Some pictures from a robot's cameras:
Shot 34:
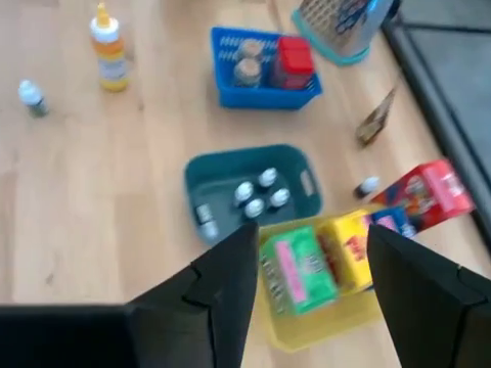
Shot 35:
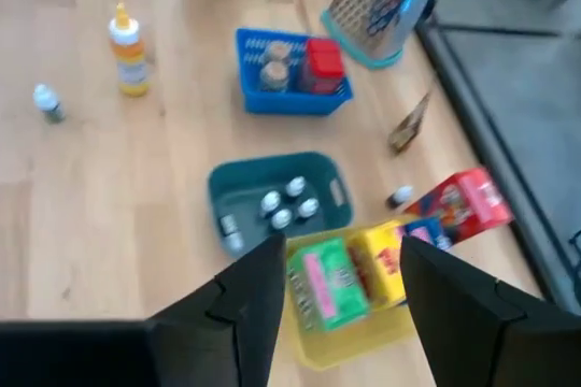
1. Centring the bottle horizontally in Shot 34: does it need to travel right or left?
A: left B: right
B: right
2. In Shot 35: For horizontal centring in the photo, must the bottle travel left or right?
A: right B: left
A: right
